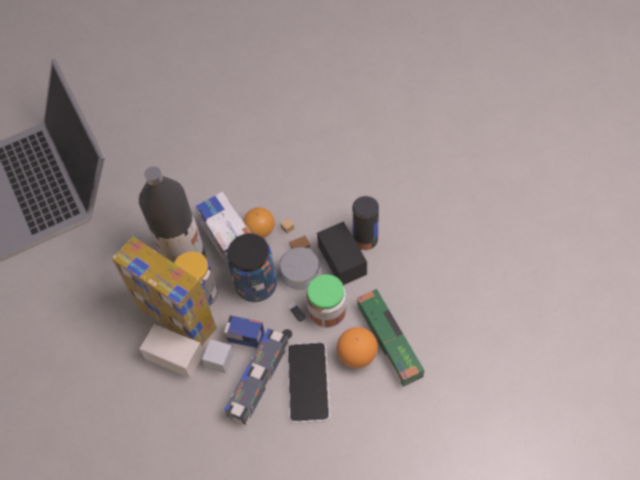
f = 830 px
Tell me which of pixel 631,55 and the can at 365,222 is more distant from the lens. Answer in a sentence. Of the pair pixel 631,55 and the can at 365,222, the one farther out is pixel 631,55.
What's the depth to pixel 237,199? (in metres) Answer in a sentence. Pixel 237,199 lies at roughly 1.82 meters from the camera.
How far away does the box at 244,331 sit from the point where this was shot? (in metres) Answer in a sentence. In this image, the depth of the box at 244,331 is roughly 1.60 meters.
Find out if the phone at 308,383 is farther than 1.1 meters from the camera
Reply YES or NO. YES
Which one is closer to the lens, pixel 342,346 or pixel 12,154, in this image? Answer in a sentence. Of pixel 342,346 and pixel 12,154, the camera is closer to pixel 342,346.
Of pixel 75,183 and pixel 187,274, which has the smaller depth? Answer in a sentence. Between pixel 75,183 and pixel 187,274, the one more in the foreground is pixel 187,274.
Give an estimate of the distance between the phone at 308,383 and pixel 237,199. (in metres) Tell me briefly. Straight-line distance, the phone at 308,383 to pixel 237,199: 0.46 meters.
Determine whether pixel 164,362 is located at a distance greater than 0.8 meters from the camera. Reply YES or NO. YES
